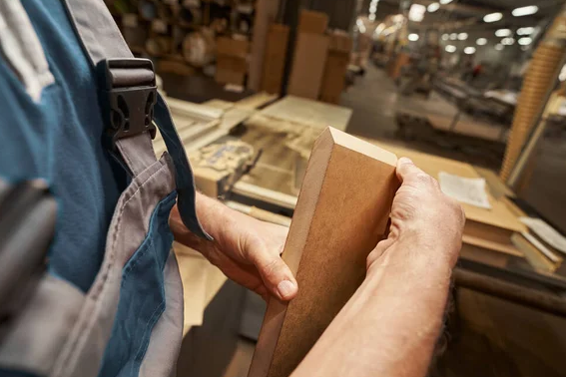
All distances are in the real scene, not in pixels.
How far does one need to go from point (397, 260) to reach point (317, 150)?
0.75 ft

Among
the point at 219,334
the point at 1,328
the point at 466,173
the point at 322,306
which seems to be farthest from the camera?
the point at 466,173

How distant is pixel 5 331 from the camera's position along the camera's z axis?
27 cm

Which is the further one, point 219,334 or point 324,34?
point 324,34

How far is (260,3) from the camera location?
12.3ft

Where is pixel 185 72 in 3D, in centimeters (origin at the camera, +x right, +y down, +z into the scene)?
(-137, -162, 438)

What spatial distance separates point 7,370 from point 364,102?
26.2ft

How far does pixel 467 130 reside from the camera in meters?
5.91

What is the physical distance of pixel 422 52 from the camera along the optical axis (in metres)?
10.7

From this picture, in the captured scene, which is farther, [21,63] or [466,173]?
[466,173]

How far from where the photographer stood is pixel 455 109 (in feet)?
31.1

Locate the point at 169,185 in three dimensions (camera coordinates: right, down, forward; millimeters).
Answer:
(-197, -6, 546)

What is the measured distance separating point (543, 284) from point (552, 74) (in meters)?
2.15

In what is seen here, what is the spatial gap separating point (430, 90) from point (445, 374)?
10.4m

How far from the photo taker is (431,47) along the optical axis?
11948 mm

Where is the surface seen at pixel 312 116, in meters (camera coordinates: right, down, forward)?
(0.25, -0.61, 2.64)

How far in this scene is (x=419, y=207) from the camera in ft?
1.63

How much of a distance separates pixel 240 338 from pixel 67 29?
4.97 ft

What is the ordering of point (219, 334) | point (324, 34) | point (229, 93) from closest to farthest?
point (219, 334)
point (229, 93)
point (324, 34)

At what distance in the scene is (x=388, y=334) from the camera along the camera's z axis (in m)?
0.38

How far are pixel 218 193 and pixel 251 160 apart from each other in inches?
16.1

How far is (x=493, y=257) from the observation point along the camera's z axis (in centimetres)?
137
